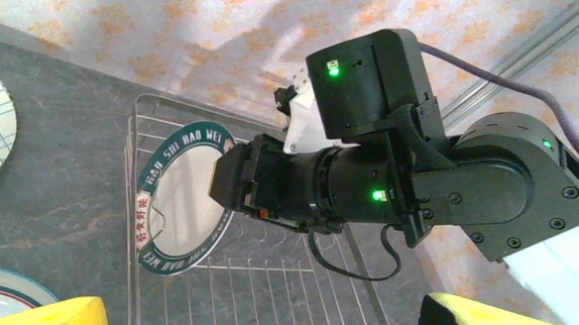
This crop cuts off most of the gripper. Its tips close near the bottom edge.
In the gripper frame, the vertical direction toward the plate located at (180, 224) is down.
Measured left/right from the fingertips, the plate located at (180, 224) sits 9.0 centimeters to the left.
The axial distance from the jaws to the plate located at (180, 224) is 29.4 centimeters.
